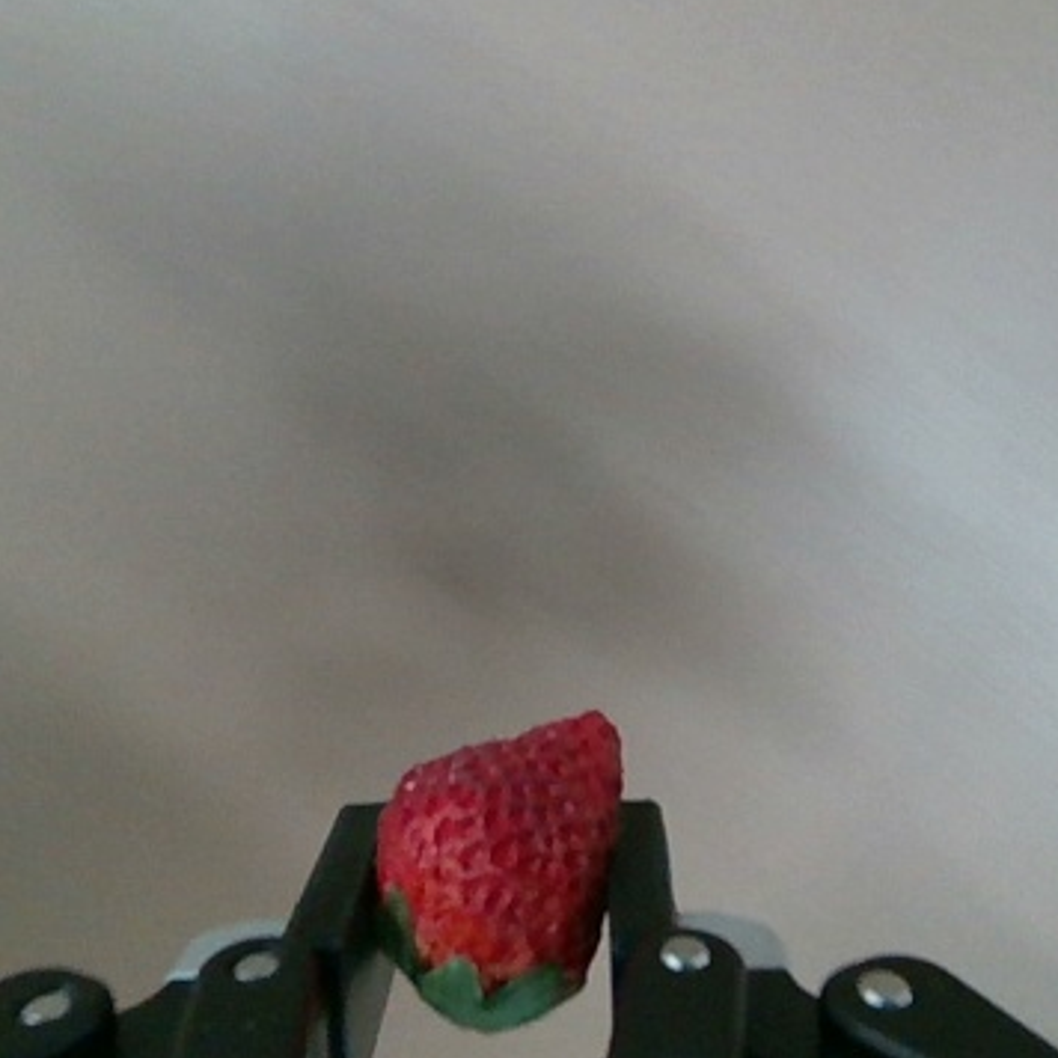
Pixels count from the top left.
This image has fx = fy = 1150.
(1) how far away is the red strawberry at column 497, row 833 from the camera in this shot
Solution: 131 mm
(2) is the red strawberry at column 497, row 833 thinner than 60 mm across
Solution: yes
